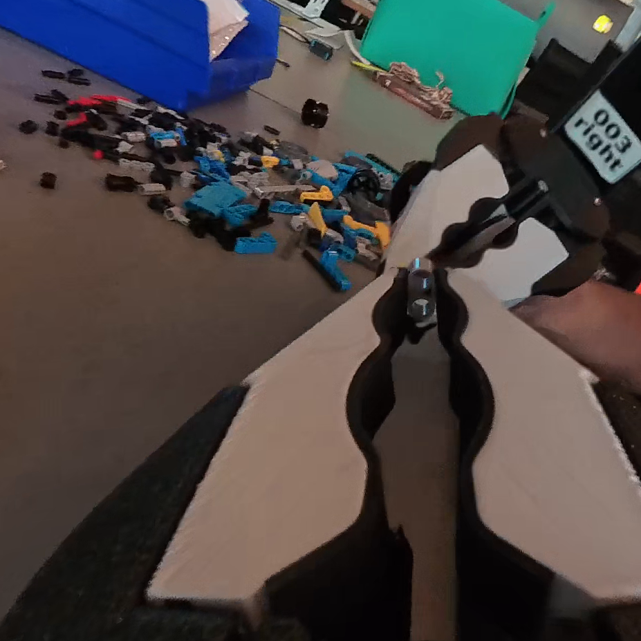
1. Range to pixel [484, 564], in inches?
It's 2.7 in away.
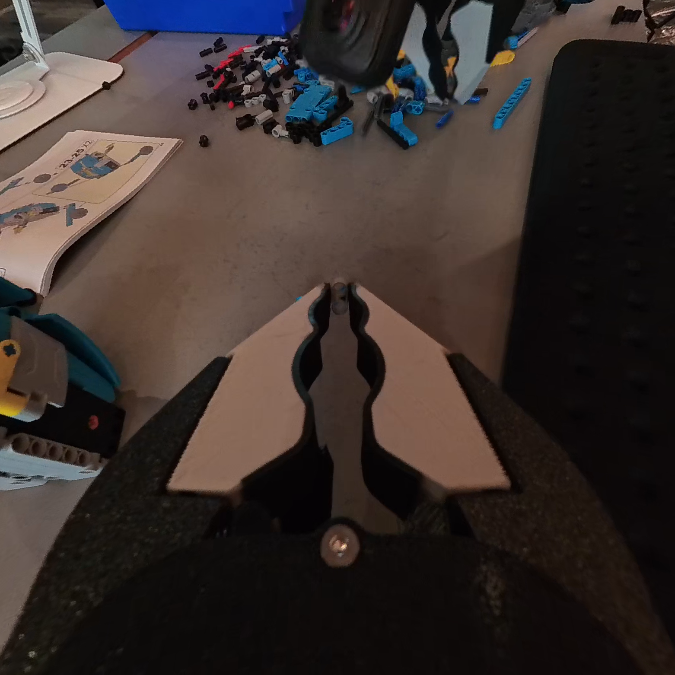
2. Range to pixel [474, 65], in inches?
It's 8.7 in away.
